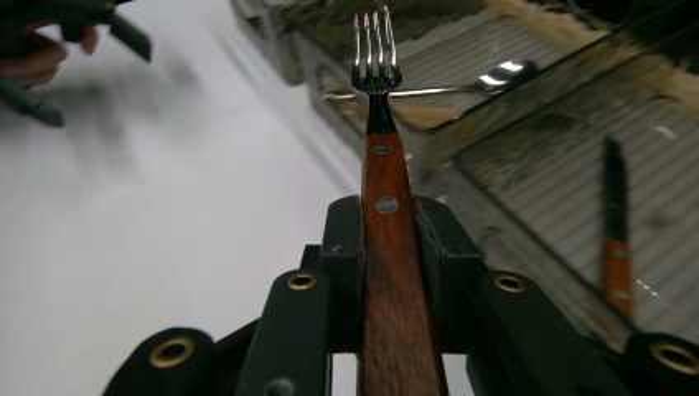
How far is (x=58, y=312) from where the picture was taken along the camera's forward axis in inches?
8.89

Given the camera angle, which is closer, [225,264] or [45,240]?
[225,264]

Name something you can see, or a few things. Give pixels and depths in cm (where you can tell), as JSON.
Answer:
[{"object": "tines", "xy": [375, 50]}, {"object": "wooden-handled knife", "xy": [615, 240], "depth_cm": 22.2}]

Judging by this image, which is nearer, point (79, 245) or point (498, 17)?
point (79, 245)

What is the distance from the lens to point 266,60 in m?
0.376

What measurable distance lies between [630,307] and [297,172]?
8.95 inches

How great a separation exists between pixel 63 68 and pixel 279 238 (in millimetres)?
356

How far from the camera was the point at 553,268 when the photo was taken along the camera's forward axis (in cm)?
14.6

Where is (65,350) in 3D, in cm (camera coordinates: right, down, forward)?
(-16.9, 9.1, 21.1)

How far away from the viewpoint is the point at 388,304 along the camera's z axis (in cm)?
7.3

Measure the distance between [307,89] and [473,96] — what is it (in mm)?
146

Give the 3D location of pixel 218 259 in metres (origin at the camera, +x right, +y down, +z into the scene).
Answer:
(-0.087, 0.041, 0.239)

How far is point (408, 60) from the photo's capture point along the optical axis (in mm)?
355

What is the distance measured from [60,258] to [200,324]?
125 mm

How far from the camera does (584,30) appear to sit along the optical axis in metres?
0.333

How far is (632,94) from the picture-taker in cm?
30.1

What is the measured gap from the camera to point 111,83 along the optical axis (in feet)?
1.231

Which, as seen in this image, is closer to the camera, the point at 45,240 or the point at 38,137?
the point at 45,240
